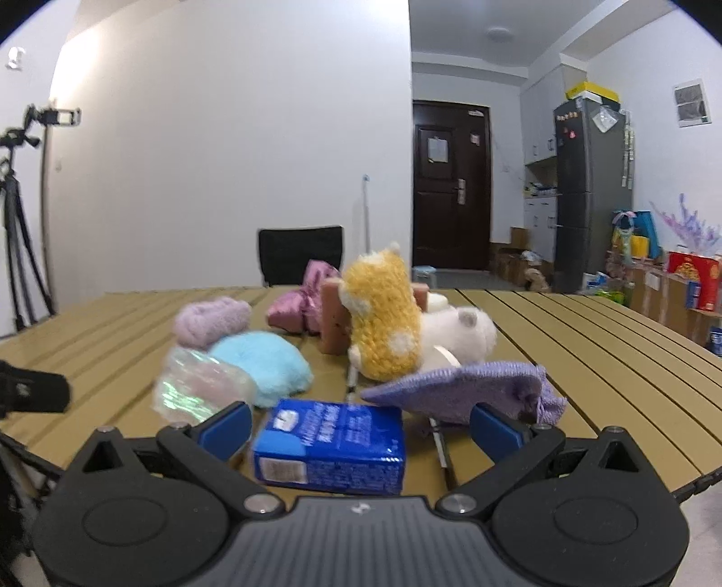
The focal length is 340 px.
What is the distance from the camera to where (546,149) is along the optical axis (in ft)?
9.572

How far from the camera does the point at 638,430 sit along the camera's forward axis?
178 mm

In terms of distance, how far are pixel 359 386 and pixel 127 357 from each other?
0.868 ft

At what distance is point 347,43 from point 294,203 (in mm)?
1021

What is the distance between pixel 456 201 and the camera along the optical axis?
3.777 metres

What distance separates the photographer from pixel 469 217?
3827 mm

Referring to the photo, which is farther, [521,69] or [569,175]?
[521,69]

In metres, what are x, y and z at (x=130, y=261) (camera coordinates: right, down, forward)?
(-1.542, -0.435, 1.812)

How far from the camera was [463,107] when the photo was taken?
339.6 centimetres

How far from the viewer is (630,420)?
7.51 inches

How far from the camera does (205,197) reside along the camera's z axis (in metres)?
1.689

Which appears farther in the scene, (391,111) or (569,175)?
(569,175)

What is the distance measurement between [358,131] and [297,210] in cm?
54.4

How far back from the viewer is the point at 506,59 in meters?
2.788

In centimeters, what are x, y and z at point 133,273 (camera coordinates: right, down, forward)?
(-152.4, -35.1, 183.8)

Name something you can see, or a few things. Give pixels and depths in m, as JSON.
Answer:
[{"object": "purple knit pouch", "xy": [469, 391], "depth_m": 0.173}, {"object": "fluffy blue pouch", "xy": [266, 366], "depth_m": 0.231}, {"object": "crumpled plastic wrapper", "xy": [199, 386], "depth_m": 0.162}, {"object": "yellow plush toy", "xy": [384, 328], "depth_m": 0.244}, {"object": "blue carton", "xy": [332, 445], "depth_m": 0.153}]

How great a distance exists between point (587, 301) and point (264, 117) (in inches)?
70.17

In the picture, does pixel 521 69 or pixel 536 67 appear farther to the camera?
pixel 521 69
